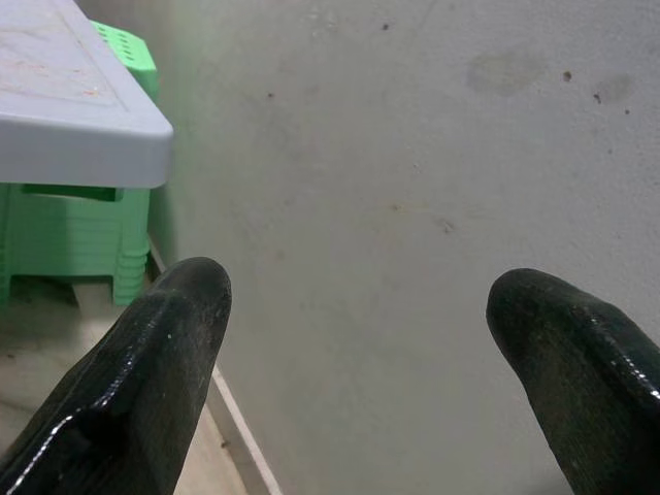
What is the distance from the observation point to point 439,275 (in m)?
0.490

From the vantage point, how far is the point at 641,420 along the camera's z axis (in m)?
0.060

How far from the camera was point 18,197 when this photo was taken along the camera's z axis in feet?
2.677

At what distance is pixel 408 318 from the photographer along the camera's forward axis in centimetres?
52.7

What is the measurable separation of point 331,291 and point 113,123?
398mm

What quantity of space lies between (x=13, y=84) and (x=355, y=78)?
1.304 ft

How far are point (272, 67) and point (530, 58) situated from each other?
438 mm

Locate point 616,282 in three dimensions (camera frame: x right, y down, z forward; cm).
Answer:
(24.4, 3.1, 36.0)

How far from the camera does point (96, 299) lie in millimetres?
1016

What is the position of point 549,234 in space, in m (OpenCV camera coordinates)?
(0.205, -0.011, 0.399)

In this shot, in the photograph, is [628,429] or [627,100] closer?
[628,429]

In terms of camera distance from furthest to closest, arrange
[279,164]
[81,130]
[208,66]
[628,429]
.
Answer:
[208,66]
[279,164]
[81,130]
[628,429]

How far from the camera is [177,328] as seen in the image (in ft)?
0.232

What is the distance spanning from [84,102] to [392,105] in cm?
34.7

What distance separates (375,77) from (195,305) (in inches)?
20.64

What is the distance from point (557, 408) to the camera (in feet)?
0.253

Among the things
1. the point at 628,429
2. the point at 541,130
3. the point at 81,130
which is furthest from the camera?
the point at 541,130

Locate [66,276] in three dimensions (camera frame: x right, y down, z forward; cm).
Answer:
(-65.7, 7.5, 102.5)

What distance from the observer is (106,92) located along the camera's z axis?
0.331m

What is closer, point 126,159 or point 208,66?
point 126,159

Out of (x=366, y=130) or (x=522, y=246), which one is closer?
(x=522, y=246)

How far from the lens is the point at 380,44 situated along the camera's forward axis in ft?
1.758

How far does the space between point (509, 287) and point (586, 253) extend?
336 mm
